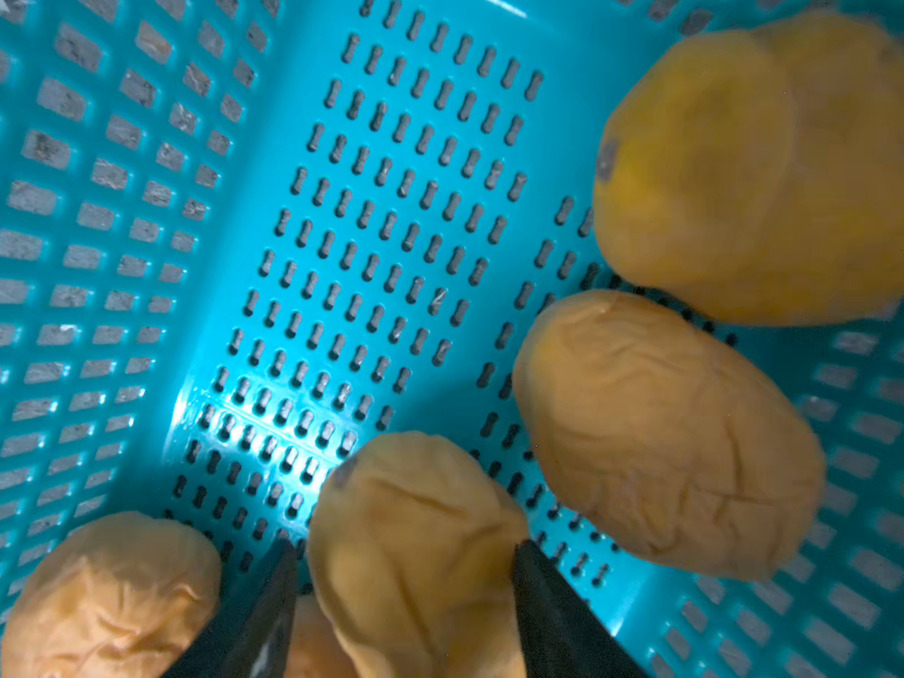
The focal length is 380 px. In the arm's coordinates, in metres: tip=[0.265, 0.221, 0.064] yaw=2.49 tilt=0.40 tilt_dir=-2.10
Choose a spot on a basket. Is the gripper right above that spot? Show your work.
Basket: pixel (298, 235)
Spot straight below the gripper: (413, 556)
Gap right in the image ≈ -0.044 m
Gap up in the image ≈ 0.083 m
Image right, in the arm's axes = (cos(yaw), sin(yaw)) = (cos(2.49), sin(2.49)) = (-0.795, 0.606)
Image up, in the arm's axes = (-sin(yaw), cos(yaw)) = (-0.606, -0.795)
Move = gap right × image right + gap up × image up = -0.044 × (-0.795, 0.606) + 0.083 × (-0.606, -0.795) = (-0.015, -0.093) m
Target = tip + move = (0.265, 0.221) + (-0.015, -0.093) = (0.250, 0.128) m
Distance to move = √((-0.015)² + (-0.093)²) = 0.094 m
Lined up (within 0.02 m)? 0.094 ≥ 0.02, so no
